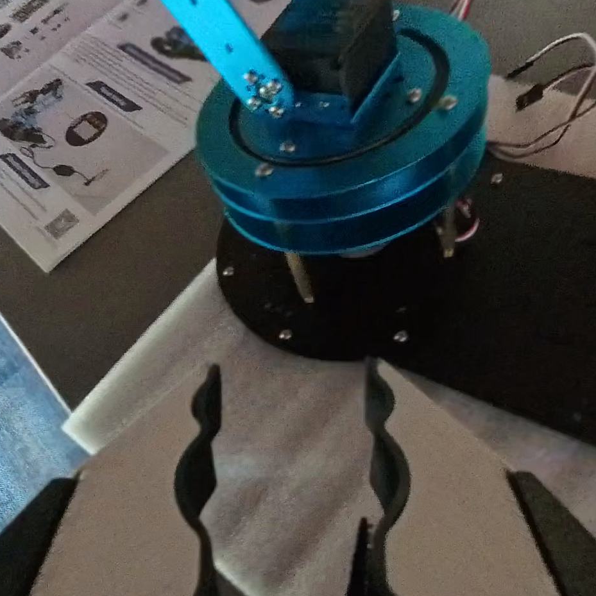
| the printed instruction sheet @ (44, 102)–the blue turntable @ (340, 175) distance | 14 inches |
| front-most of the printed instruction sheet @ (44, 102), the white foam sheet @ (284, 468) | the white foam sheet |
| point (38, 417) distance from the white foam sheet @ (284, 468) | 62 inches |
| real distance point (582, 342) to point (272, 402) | 5 inches |
